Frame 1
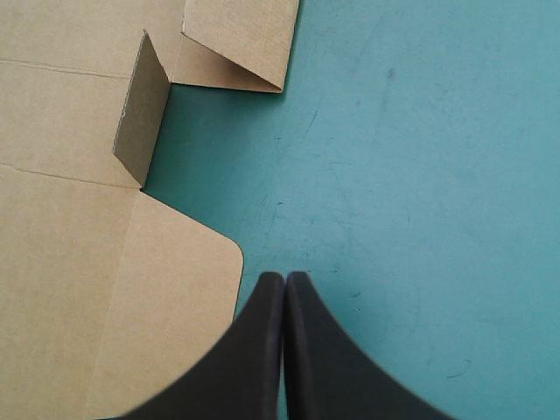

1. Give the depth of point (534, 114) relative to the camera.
34.6 centimetres
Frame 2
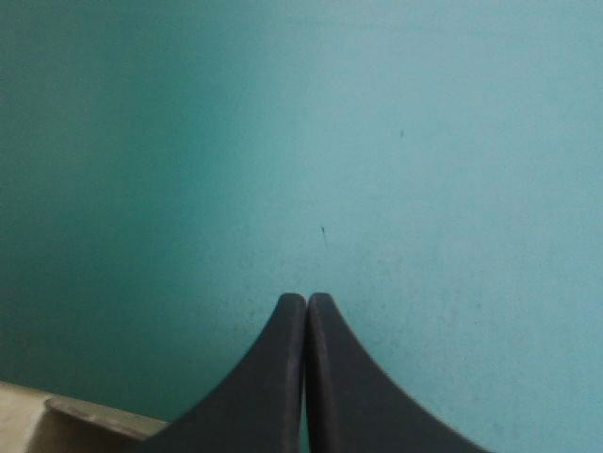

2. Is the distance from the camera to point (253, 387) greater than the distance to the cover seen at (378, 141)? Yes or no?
No
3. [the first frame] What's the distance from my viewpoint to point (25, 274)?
36.5 centimetres
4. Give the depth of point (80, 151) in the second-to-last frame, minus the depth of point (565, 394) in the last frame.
10.8 centimetres
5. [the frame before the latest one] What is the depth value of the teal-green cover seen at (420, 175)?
34.6 centimetres
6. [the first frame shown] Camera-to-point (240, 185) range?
36.2 centimetres
